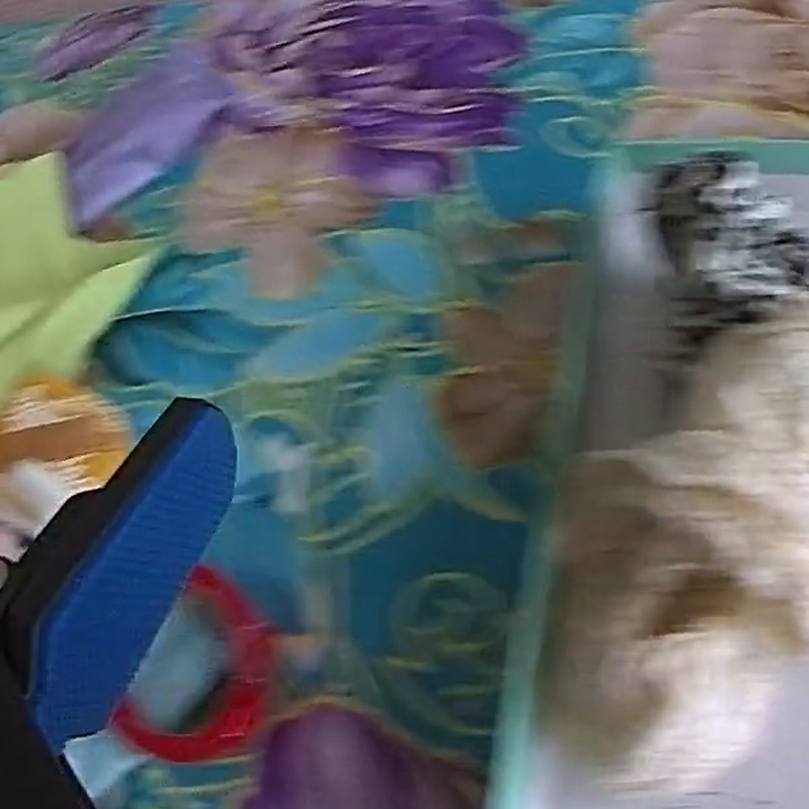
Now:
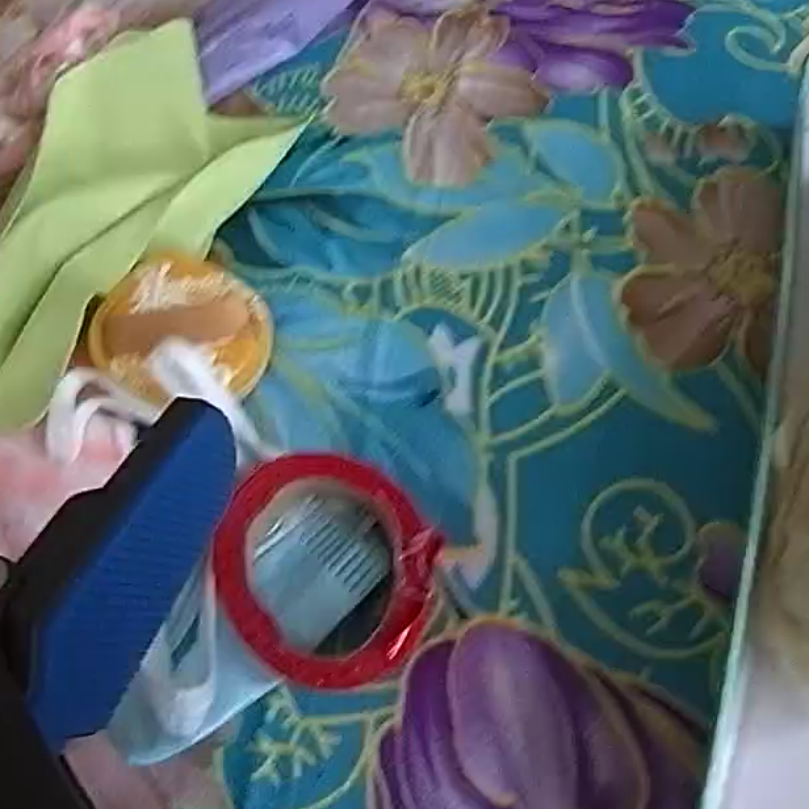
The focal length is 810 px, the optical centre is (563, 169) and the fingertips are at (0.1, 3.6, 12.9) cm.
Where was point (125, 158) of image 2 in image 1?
[1, 287]
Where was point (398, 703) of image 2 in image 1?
[256, 773]
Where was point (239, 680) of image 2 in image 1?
[111, 754]
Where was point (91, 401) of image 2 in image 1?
out of view
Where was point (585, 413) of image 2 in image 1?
[406, 509]
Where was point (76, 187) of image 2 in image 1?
out of view
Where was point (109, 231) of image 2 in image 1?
out of view
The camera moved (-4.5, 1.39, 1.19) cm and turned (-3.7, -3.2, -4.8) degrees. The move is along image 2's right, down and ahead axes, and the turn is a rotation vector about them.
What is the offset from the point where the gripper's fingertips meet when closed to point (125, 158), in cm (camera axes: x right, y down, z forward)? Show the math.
In image 1: (1, 287)
Lens distortion: too large to triangulate
Depth by eye ~ 23.3 cm
Right of the camera ~ -14.1 cm
Down from the camera ~ -0.4 cm
From the fingertips = (right, down, depth) - fingertips = (-14.1, -0.4, 23.3) - (0.1, 3.6, 12.9) = (-14.2, -4.0, 10.4) cm
Between the fingers? no
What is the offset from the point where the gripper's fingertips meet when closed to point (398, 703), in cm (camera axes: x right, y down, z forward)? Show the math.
In image 1: (256, 773)
Lens distortion: too large to triangulate
Depth by eye ~ 15.4 cm
Right of the camera ~ -3.8 cm
Down from the camera ~ 12.3 cm
From the fingertips = (right, down, depth) - fingertips = (-3.8, 12.3, 15.4) - (0.1, 3.6, 12.9) = (-3.9, 8.7, 2.5) cm
Between the fingers? no
